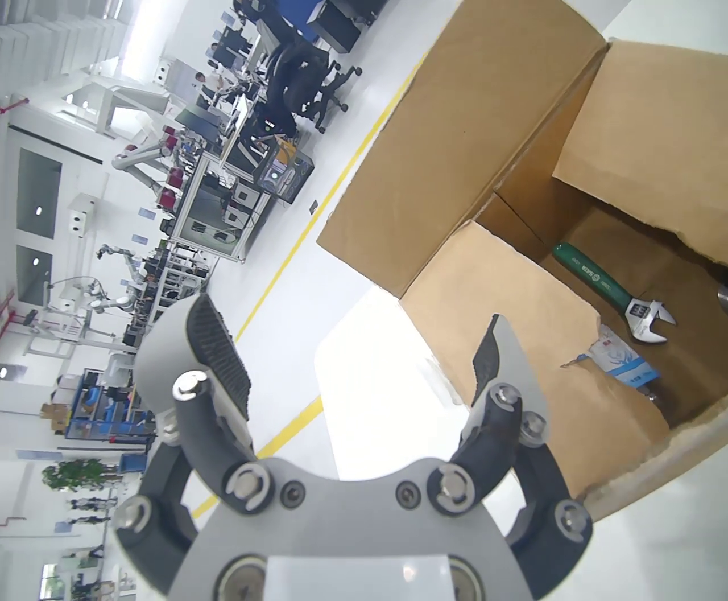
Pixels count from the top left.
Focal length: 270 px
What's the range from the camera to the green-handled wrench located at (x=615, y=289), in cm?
28.6 cm.
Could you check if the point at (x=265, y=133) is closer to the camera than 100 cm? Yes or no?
No.
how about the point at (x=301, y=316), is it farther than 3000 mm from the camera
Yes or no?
No.
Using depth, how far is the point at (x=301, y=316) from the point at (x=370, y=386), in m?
1.539 m.
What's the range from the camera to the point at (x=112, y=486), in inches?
172.1 in.
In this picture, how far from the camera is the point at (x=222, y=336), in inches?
4.1 in.
